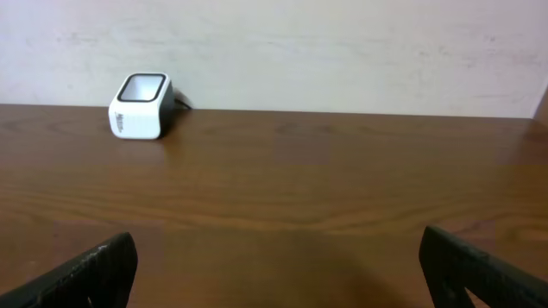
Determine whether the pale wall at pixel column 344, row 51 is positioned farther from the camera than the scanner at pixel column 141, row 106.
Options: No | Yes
Yes
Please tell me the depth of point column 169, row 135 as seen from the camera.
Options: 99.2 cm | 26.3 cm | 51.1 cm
51.1 cm
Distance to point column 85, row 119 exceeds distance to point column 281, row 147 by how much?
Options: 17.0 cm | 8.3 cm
8.3 cm
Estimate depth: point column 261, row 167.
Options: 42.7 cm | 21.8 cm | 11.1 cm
42.7 cm
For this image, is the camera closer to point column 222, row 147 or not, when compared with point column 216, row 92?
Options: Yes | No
Yes
